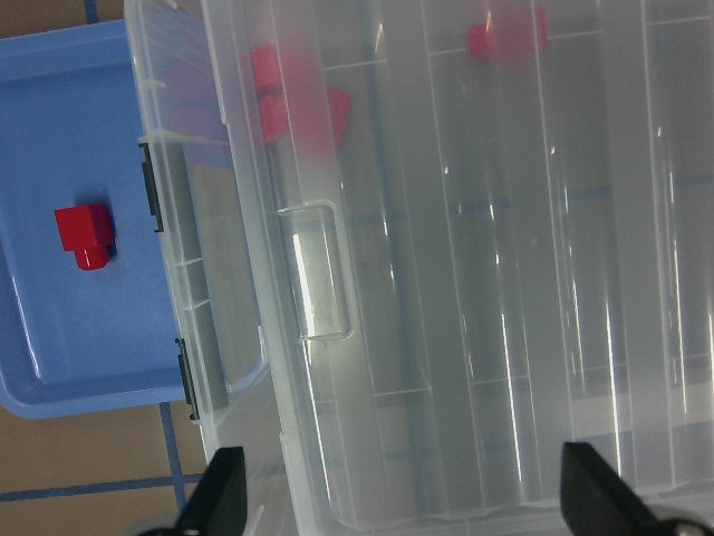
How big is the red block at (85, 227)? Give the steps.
Actual span ≈ 5.7 cm
Edges: (81, 205), (93, 269)
Span in the image = √((93 - 81)² + (269 - 205)²) = 65 px
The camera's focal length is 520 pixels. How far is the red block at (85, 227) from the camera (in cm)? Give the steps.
Depth = focal length · actual span / span in the image = 520 · 5.7 / 65 = 45.6 cm
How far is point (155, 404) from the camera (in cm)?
49.2
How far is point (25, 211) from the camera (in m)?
0.466
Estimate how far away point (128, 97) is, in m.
0.448
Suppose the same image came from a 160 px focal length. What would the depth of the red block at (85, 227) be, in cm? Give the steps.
Depth = focal length · actual span / span in the image = 160 · 5.7 / 65 = 14.0 cm
